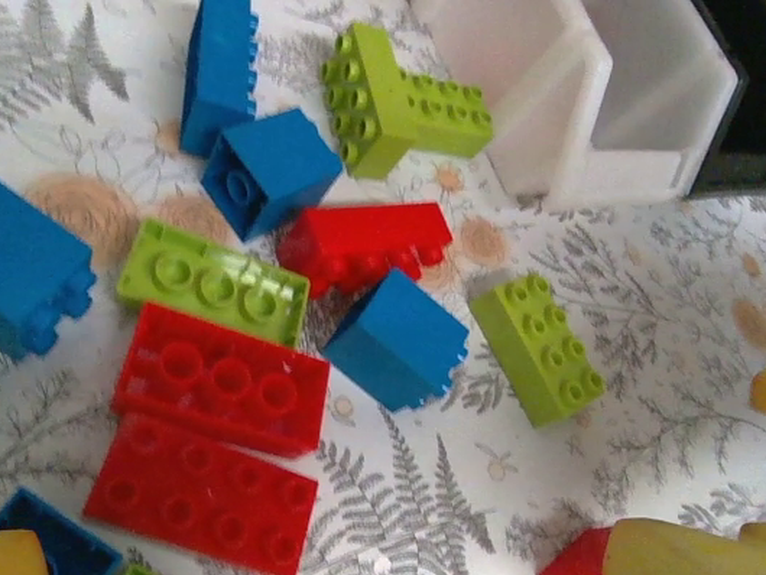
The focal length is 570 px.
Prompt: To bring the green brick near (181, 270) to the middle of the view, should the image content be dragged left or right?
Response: right

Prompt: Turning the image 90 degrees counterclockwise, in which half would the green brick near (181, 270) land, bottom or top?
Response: bottom

